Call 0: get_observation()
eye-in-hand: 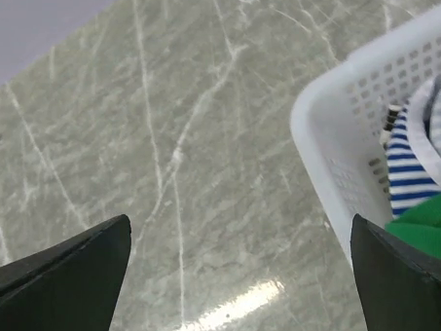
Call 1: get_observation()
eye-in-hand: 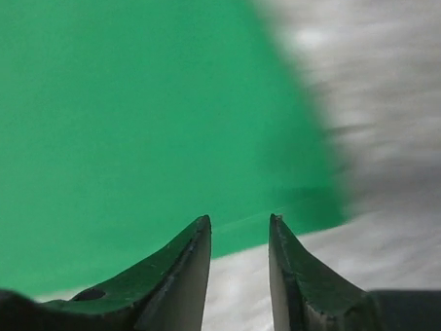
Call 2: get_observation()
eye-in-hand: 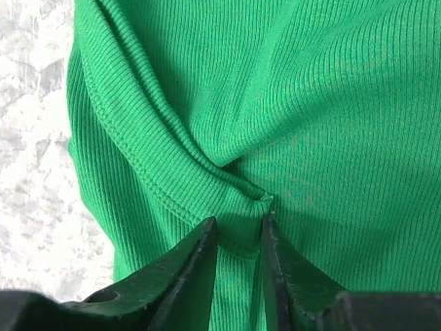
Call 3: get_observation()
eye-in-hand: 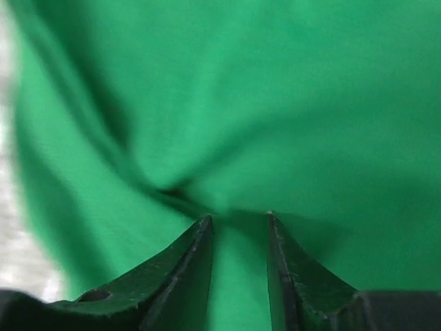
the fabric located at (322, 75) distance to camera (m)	0.133
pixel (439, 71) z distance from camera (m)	0.118
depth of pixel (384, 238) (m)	0.137
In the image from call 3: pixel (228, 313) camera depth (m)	0.171
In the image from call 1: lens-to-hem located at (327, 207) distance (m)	0.188
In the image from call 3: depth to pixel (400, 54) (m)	0.121
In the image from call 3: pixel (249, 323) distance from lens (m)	0.168
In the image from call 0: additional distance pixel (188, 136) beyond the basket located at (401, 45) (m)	0.182
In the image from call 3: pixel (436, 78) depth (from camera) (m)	0.119
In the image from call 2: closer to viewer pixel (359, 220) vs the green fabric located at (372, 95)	green fabric located at (372, 95)
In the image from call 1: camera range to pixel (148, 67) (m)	0.198
